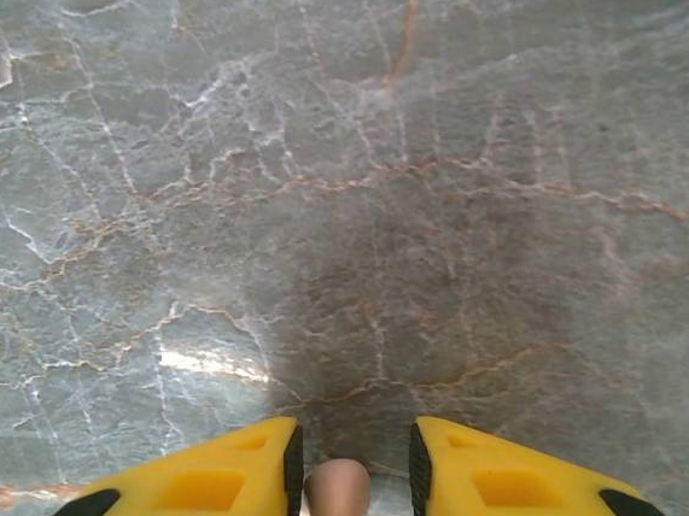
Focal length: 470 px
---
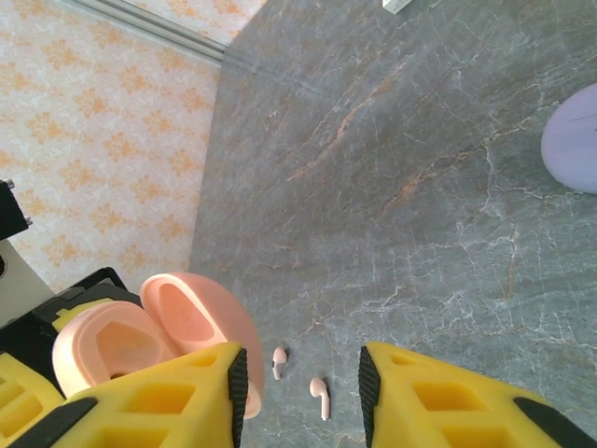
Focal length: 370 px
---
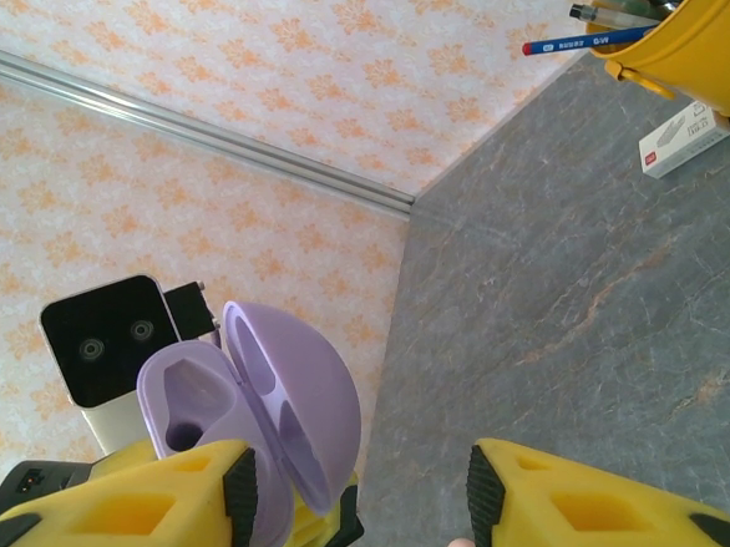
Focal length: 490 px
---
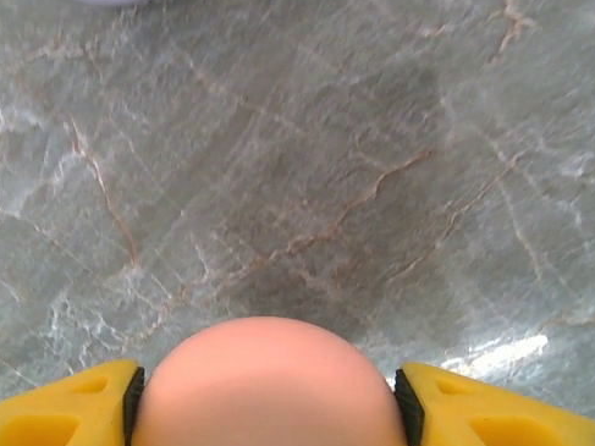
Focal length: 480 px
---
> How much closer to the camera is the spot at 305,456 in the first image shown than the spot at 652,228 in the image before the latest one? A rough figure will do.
252 mm
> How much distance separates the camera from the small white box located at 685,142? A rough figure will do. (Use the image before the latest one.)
326 mm
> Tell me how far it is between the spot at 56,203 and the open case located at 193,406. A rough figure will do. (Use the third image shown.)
806 mm
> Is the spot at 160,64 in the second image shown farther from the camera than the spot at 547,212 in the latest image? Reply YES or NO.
YES
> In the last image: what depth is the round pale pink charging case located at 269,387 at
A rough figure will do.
74 mm
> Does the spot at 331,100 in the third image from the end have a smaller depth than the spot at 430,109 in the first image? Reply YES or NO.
NO
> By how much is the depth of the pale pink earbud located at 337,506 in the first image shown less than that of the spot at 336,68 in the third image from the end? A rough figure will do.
286 mm
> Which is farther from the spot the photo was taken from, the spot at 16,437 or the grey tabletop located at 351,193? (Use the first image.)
the spot at 16,437
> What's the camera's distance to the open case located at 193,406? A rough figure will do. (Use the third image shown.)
104 mm
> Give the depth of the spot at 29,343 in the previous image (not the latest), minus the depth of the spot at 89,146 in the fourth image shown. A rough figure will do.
577 mm
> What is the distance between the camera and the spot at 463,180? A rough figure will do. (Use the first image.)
82 mm
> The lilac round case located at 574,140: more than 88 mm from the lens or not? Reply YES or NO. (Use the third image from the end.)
YES
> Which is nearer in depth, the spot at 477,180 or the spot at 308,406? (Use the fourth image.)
the spot at 308,406
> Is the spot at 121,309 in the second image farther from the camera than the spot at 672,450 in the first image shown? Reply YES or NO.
YES
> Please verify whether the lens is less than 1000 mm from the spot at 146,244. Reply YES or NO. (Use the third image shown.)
YES
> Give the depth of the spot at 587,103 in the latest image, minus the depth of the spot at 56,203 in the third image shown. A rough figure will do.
-654 mm
